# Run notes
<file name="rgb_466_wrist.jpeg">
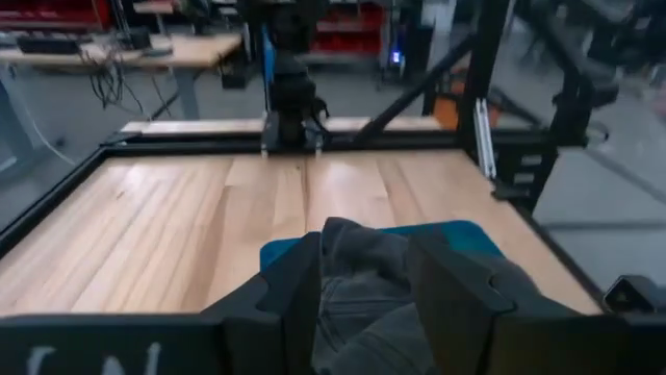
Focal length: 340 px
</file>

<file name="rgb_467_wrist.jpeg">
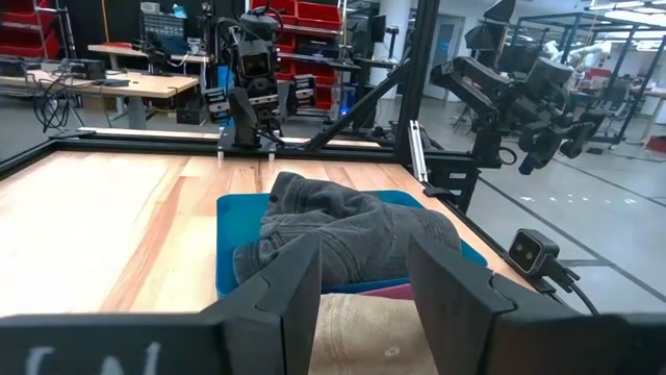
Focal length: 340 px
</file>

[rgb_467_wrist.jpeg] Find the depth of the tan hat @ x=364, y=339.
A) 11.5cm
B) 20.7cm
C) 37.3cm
B
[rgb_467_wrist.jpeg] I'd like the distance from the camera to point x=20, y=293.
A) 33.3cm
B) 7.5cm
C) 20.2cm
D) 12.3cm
A
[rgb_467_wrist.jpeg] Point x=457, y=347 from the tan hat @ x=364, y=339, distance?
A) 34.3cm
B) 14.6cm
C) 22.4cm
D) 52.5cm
B
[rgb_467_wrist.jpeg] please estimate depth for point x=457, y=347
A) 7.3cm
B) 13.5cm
A
